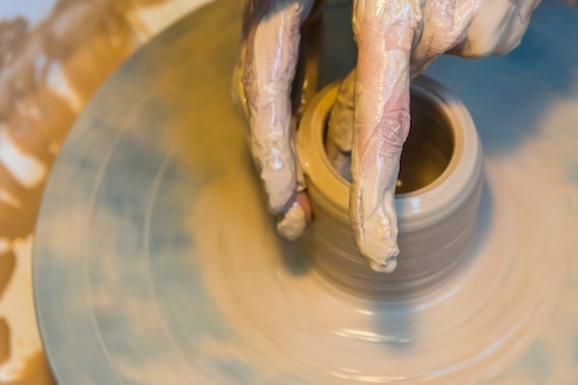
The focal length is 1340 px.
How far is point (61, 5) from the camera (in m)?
0.553
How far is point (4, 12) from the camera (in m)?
0.524
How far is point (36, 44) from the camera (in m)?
0.546
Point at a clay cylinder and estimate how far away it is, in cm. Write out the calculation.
Position in the image: (418, 197)
Edge pixels: (348, 291), (456, 99)
Size in the image = √((456 − 348)² + (291 − 99)²) = 220 px
True size ≈ 7.2 cm
Distance from the camera = focal length × true size / size in the image = 1340 × 7.2 / 220 = 43.9 cm
